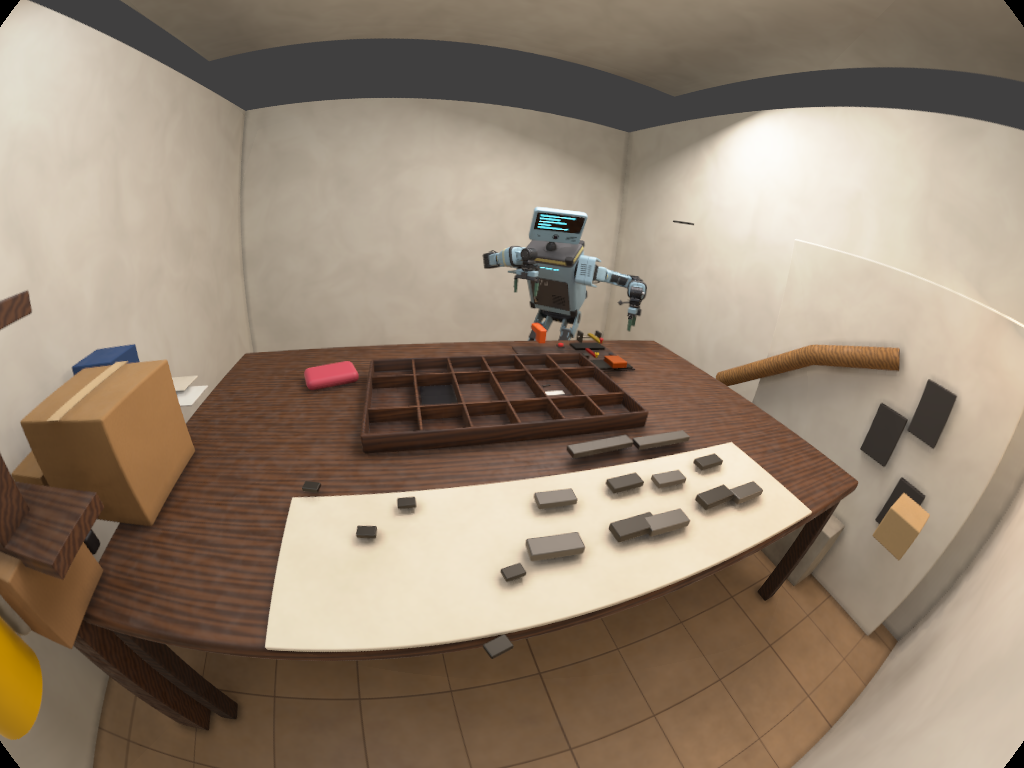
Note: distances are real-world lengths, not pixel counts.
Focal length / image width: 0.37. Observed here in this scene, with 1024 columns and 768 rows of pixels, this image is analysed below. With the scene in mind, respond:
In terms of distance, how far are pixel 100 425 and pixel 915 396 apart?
8.597 ft

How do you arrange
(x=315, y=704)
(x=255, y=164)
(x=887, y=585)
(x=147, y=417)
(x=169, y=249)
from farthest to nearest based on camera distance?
(x=255, y=164) > (x=169, y=249) > (x=887, y=585) > (x=315, y=704) > (x=147, y=417)

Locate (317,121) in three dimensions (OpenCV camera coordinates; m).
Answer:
(-1.569, -2.118, 2.232)

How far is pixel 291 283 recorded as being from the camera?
2.758 m

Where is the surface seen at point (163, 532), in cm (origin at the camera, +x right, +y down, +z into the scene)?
(-86.7, 36.9, 59.6)

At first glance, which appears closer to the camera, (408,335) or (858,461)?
(858,461)

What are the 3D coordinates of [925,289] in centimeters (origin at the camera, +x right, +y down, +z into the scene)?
(168.5, -38.5, 82.1)

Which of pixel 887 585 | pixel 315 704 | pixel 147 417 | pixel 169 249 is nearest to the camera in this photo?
pixel 147 417

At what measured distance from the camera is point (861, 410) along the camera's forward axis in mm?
1193

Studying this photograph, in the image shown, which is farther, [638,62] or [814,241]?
[638,62]

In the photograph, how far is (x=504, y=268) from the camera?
326.1cm

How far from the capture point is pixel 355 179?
2.559 meters

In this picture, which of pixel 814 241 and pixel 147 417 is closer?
pixel 147 417

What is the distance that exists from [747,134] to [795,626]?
2817mm

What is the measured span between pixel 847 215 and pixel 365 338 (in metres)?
3.621

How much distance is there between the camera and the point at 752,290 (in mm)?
1986

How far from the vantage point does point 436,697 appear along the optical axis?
3.093ft

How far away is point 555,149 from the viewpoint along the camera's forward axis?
288.3cm

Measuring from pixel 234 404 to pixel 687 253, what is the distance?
2.956 metres

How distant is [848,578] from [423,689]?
197.2 cm

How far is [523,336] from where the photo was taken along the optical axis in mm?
3606

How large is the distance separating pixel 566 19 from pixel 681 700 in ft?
12.616

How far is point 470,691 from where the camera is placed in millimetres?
980
